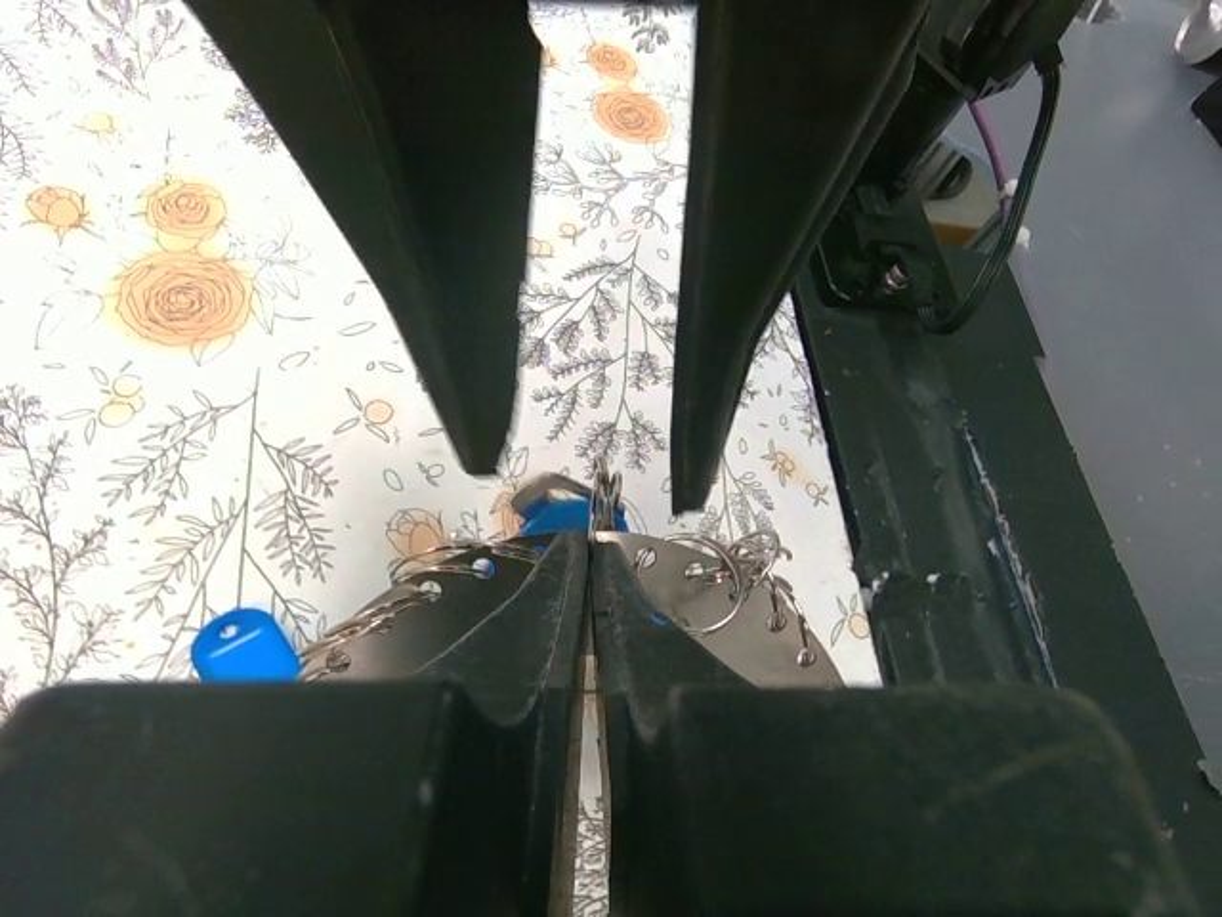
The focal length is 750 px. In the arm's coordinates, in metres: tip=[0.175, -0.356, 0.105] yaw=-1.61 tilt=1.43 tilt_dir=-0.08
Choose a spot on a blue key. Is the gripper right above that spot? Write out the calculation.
Blue key: pixel (239, 644)
Going straight down, the gripper lands at: (589, 555)
Offset right in the picture ≈ -0.076 m
Offset up in the picture ≈ -0.001 m
Picture right, in the arm's axes = (cos(yaw), sin(yaw)) = (cos(-1.61), sin(-1.61)) = (-0.039, -0.999)
Picture up, in the arm's axes = (-sin(yaw), cos(yaw)) = (0.999, -0.039)
Move = offset right * picture right + offset up * picture up = -0.076 * (-0.039, -0.999) + (-0.001) * (0.999, -0.039) = (0.002, 0.076) m
New position = tip + move = (0.175, -0.356) + (0.002, 0.076) = (0.177, -0.280) m
Length of the move = sqrt(0.002^2 + 0.076^2) = 0.076 m
Lined up (within 0.02 m)? 0.076 >= 0.02, so no
